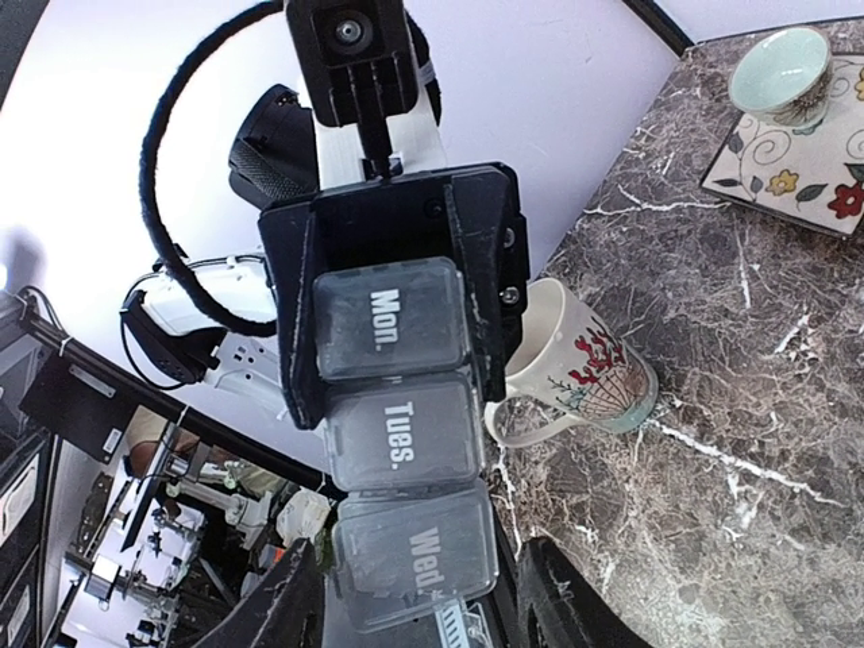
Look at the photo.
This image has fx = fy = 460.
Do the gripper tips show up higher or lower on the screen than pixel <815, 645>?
higher
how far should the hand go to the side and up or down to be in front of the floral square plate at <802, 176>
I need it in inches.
13.3 in right, 3.1 in up
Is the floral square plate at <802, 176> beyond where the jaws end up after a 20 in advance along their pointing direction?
no
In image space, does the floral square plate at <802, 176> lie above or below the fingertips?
above
